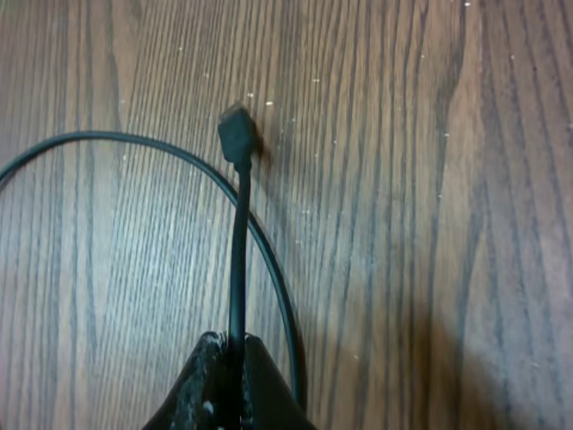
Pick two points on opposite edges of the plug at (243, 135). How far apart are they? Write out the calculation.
Actual size ≈ 1.6 cm
Opposite edges: (221, 141), (256, 132)
Size in the image = sqrt((256 - 221)^2 + (141 - 132)^2) = 36 px
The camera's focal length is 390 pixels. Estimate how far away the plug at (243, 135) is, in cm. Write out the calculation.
Depth = focal length * actual size / size in the image = 390 * 1.6 / 36 = 17.3 cm
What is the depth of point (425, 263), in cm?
14.2
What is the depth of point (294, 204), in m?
0.165
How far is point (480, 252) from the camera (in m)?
0.136
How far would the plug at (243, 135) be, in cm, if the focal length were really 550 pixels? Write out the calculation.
Depth = focal length * actual size / size in the image = 550 * 1.6 / 36 = 24.4 cm
